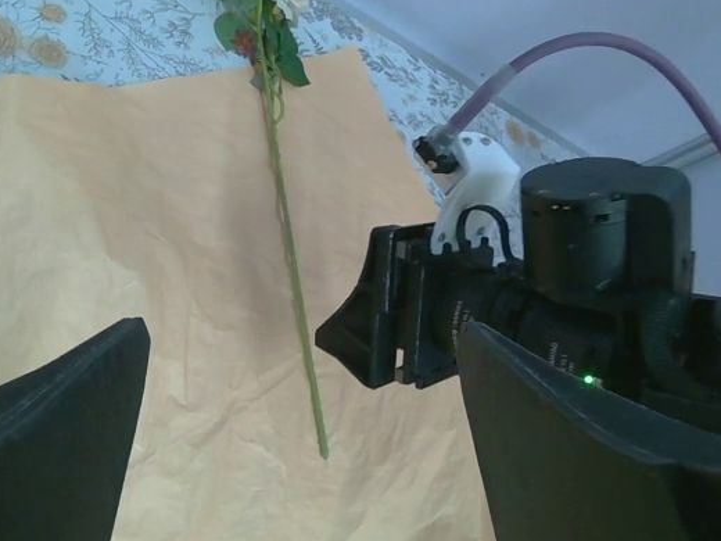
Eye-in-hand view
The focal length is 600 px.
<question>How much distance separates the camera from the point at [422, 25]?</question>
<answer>I'd estimate 74.1 cm.</answer>
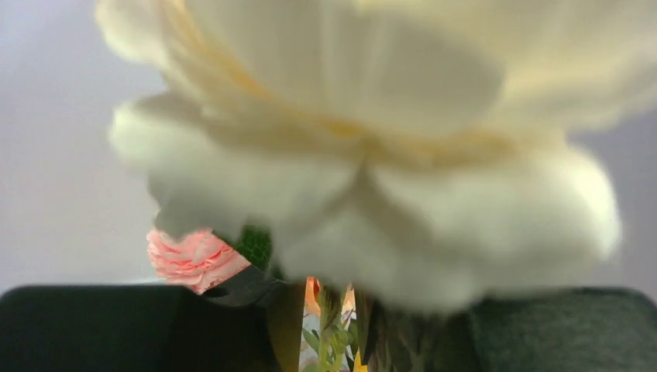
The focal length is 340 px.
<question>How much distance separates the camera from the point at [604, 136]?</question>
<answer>I'd estimate 35.0 cm.</answer>
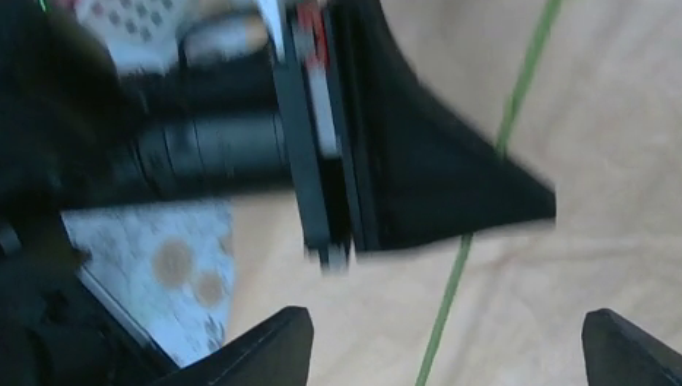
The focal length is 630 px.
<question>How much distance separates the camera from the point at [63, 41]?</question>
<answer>I'd estimate 20.0 cm.</answer>
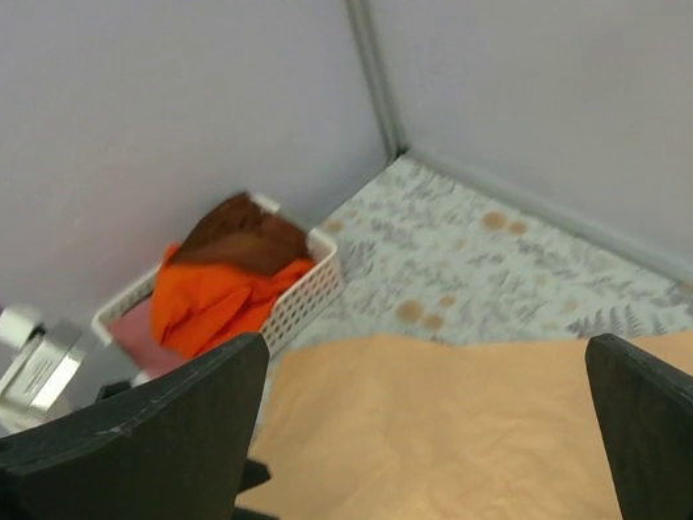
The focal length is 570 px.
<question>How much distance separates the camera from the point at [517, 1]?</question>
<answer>I'd estimate 64.8 cm.</answer>
